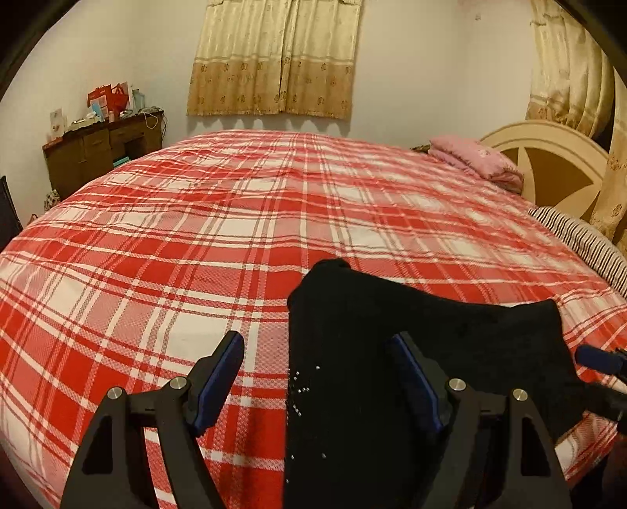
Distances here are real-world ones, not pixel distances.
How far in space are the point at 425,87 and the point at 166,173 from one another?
89.20 inches

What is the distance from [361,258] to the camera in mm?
253

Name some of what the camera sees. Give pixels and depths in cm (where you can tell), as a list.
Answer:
- headboard (549, 157)
- bed (196, 243): 23.9 cm
- brown dresser (98, 153)
- black pants (352, 352): 14.1 cm
- pink pillow (474, 161): 93.6 cm

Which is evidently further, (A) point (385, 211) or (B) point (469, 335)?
(A) point (385, 211)

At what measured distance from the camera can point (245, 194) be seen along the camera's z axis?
35.6 centimetres

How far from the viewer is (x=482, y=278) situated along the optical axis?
0.822 ft

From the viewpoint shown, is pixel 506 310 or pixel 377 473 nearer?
pixel 377 473

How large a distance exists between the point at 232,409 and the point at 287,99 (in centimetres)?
216.5

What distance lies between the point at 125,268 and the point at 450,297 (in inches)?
12.82

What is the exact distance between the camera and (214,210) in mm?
302

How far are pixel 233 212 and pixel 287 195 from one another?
0.10 m

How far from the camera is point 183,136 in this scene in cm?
181.8

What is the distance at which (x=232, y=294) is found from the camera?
19.3 cm

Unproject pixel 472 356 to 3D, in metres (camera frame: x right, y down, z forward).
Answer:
(0.121, 0.067, 0.150)

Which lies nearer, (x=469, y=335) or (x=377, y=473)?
(x=377, y=473)

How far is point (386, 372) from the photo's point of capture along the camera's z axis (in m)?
0.13

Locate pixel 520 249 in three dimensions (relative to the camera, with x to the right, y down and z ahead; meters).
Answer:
(0.410, -0.040, 0.352)

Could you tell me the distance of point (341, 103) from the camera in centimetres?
168.8
